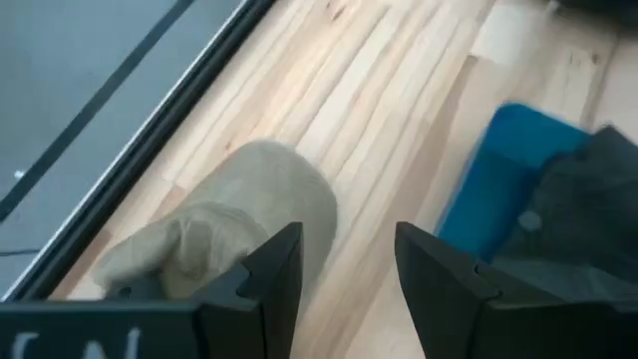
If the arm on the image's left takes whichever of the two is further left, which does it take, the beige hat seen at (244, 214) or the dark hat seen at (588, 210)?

the beige hat

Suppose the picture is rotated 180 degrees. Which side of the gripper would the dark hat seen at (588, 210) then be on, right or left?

left

